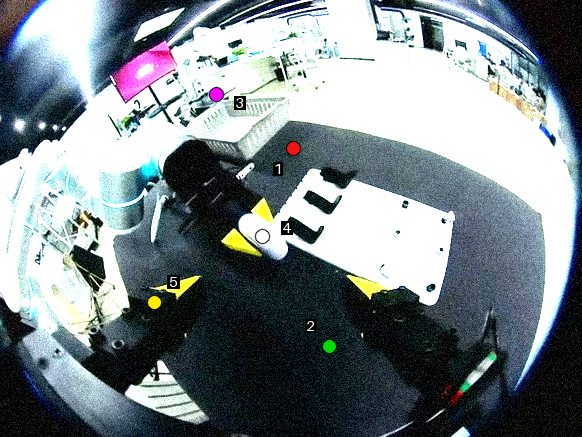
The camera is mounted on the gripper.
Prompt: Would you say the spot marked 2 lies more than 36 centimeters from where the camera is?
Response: No

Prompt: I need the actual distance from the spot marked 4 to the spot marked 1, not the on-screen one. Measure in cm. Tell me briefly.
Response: The distance is about 33.1 centimeters.

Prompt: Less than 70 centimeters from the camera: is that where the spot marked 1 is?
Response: Yes

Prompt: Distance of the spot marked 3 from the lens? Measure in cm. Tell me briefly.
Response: The spot marked 3 sits about 233.0 centimeters away.

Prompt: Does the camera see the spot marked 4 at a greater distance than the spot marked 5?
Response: Yes

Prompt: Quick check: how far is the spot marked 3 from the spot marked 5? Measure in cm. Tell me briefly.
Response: About 300.4 centimeters apart.

